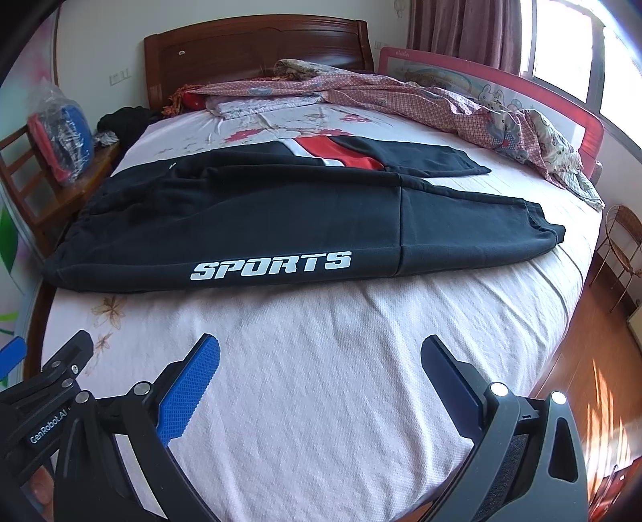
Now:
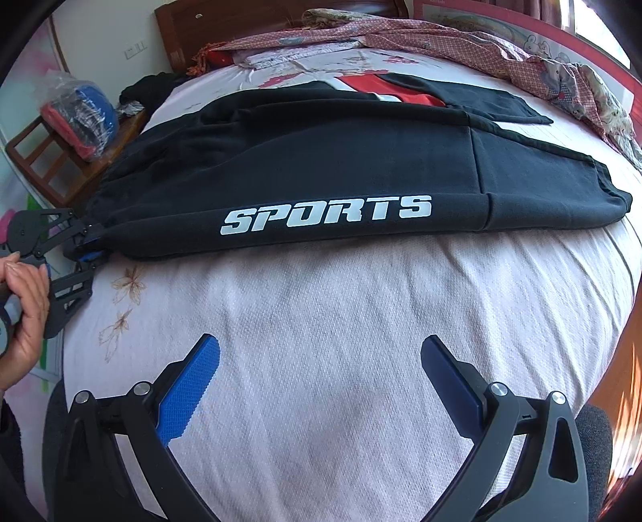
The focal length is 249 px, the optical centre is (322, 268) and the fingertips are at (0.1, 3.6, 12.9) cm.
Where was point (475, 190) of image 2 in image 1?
[395, 243]
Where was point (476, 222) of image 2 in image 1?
[388, 270]
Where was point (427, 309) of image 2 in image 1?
[345, 336]
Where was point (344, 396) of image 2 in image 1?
[283, 400]
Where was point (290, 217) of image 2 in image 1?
[243, 269]
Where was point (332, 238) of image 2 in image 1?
[274, 284]
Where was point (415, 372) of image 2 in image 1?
[337, 382]
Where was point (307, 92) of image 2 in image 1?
[265, 157]
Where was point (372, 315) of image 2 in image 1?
[303, 340]
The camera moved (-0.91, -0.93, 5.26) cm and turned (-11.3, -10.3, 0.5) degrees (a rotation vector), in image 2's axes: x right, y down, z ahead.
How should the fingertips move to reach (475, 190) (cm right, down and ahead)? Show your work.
Same point in image 1: (395, 243)
Lens distortion: too large to triangulate
Estimated depth ≈ 17.1 cm
Right of the camera ≈ 12.8 cm
Down from the camera ≈ -6.5 cm
Offset = (right, down, depth) - fingertips = (12.8, -6.5, 17.1) - (0.1, 3.6, 12.9) = (12.7, -10.1, 4.2) cm
Between the fingers? no
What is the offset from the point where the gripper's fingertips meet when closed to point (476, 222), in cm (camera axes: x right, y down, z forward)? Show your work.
Same point in image 1: (388, 270)
Lens distortion: too large to triangulate
Estimated depth ≈ 14.2 cm
Right of the camera ≈ 10.3 cm
Down from the camera ≈ -3.1 cm
Offset = (right, down, depth) - fingertips = (10.3, -3.1, 14.2) - (0.1, 3.6, 12.9) = (10.2, -6.7, 1.3) cm
Between the fingers? no
